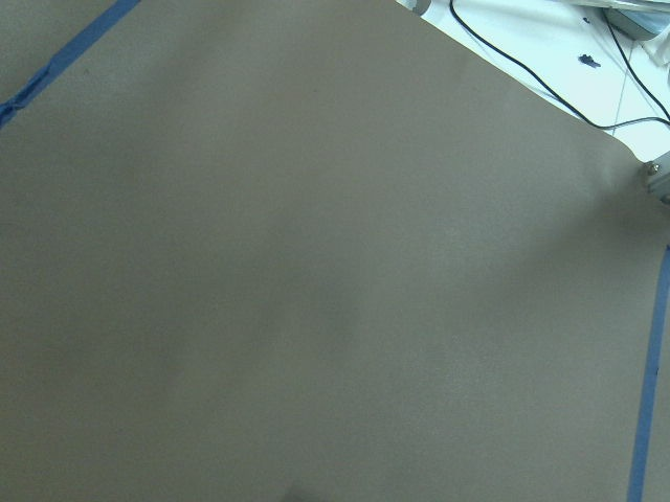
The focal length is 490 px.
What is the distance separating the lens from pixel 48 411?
0.777 ft

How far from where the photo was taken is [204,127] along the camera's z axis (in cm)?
30.7

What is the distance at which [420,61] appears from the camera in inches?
14.93

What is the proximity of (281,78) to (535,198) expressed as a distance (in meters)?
0.21

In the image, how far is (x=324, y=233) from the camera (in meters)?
0.31

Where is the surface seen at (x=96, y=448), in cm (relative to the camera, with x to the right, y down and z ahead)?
(-11.7, 9.5, 23.8)

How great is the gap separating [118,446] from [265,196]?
6.30 inches

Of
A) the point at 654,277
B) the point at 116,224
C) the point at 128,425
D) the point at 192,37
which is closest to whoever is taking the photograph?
the point at 128,425

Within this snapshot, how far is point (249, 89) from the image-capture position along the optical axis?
32.5 cm

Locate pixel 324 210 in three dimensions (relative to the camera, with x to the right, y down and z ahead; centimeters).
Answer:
(-0.7, -2.8, 31.6)

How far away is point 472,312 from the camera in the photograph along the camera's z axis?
12.89 inches

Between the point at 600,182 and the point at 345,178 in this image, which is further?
the point at 600,182

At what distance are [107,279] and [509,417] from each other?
10.08 inches

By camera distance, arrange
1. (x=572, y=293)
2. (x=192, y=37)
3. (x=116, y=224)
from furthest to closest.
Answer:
(x=572, y=293) → (x=192, y=37) → (x=116, y=224)

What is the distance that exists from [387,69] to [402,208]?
113 millimetres

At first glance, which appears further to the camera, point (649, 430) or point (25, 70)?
point (649, 430)

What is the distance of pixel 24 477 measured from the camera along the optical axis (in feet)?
0.74

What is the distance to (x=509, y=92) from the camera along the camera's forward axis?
0.40m

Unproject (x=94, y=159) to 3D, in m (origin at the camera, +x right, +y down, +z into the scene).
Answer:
(-0.138, -0.054, 0.280)

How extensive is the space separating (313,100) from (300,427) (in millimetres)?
214

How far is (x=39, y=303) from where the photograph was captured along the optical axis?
0.817ft

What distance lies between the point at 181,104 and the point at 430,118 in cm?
17.9
